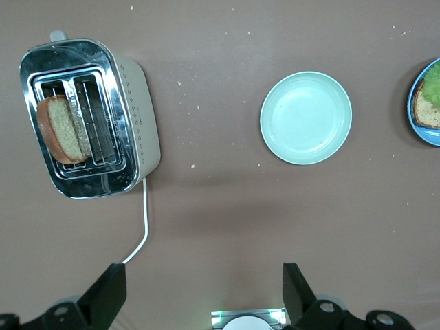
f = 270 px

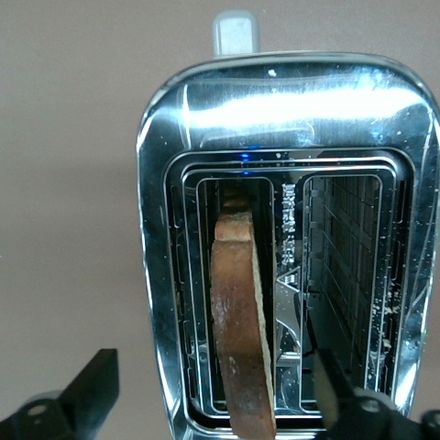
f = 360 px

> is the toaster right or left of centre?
Right
